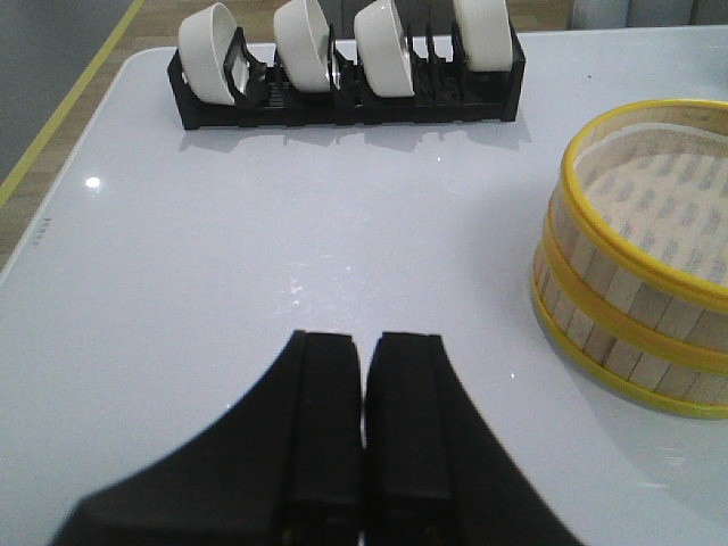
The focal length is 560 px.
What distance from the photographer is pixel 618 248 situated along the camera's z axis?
345mm

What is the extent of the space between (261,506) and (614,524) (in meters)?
0.36

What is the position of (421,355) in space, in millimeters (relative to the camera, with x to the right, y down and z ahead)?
(11, 21, 107)

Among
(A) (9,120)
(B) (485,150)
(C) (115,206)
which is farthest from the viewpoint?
(A) (9,120)

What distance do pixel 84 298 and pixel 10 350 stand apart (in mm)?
68

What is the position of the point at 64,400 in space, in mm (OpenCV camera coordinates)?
(-228, 116, 427)

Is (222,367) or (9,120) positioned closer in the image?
(222,367)

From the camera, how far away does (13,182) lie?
190.7 centimetres

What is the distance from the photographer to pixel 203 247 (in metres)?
0.54

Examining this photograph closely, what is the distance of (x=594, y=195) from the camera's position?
41.4 centimetres

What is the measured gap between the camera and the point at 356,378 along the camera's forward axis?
0.10 metres

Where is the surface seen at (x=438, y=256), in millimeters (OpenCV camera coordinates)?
(69, 8, 519)

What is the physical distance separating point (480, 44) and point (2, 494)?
0.59m

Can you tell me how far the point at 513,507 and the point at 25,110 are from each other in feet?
7.92

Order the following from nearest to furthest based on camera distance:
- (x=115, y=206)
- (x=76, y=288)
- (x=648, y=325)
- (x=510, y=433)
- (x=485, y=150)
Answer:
(x=648, y=325) → (x=510, y=433) → (x=76, y=288) → (x=115, y=206) → (x=485, y=150)

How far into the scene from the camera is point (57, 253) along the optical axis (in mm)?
539

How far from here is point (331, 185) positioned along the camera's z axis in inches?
23.52

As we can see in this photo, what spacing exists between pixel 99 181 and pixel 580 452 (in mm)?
540

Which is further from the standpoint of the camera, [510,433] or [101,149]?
[101,149]

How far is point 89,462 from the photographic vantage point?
0.39 meters

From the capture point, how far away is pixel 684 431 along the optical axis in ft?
1.29

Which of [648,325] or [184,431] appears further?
[184,431]

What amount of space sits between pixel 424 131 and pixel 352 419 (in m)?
0.60
